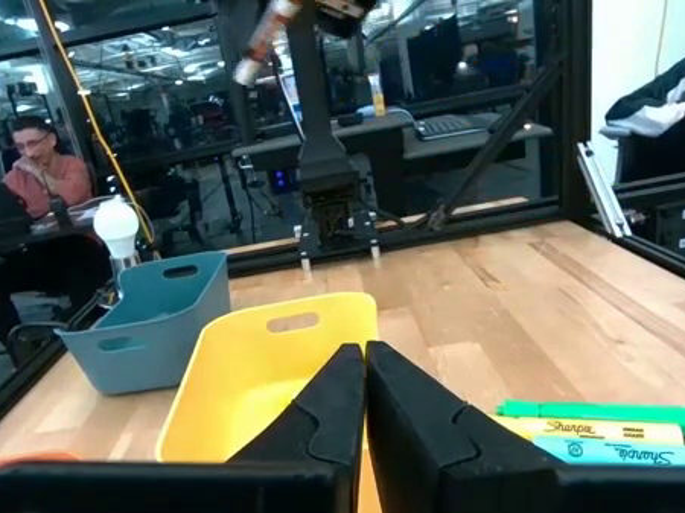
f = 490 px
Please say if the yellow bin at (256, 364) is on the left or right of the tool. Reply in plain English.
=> I'd say left.
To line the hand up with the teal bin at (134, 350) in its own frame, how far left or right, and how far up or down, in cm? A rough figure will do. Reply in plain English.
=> You'd move 19 cm to the left and 17 cm down.
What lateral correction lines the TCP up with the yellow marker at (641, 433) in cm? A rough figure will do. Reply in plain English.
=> 19 cm to the right.
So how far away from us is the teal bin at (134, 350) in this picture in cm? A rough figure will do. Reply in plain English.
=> The depth is 46 cm.
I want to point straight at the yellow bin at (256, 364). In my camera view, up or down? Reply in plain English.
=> The answer is down.
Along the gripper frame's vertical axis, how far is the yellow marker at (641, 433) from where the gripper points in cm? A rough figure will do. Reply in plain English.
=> Shift 14 cm down to line up.
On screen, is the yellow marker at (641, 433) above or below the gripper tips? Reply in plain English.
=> The yellow marker at (641, 433) appears below the gripper tips in the shot.
